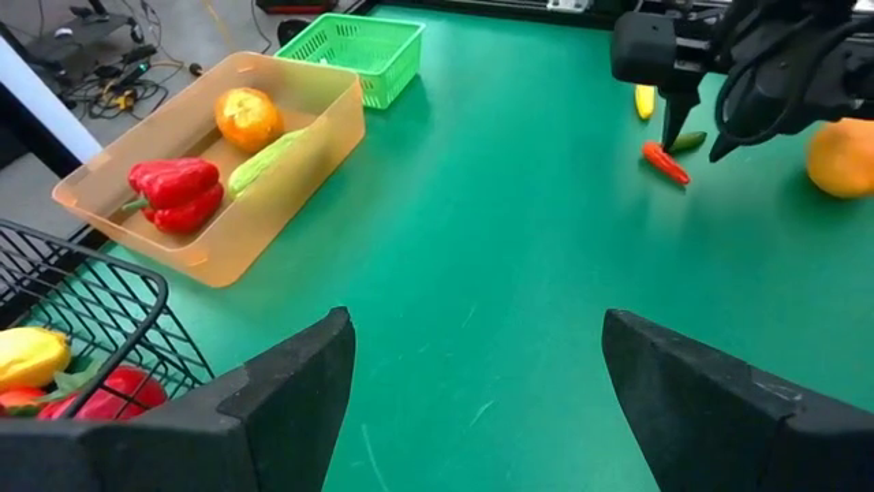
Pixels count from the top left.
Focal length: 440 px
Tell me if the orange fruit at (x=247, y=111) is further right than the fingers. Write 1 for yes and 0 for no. 0
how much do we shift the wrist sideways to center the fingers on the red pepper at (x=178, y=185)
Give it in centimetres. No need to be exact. Left 25 centimetres
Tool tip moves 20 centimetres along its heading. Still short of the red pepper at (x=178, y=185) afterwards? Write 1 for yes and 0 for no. 1
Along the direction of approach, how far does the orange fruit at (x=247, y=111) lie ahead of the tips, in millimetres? About 379 millimetres
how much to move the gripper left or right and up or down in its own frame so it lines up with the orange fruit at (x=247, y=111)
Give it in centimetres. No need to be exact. Left 21 centimetres, up 4 centimetres
